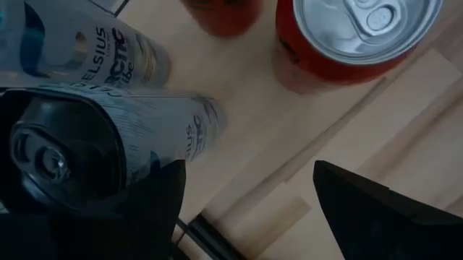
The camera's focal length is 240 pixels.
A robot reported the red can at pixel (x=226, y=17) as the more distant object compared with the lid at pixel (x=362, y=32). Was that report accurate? yes
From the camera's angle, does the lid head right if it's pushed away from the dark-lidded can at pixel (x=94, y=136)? yes
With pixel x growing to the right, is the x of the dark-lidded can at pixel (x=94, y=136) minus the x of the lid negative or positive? negative
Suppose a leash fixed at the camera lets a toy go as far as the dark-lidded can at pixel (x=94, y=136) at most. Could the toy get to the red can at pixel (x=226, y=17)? no
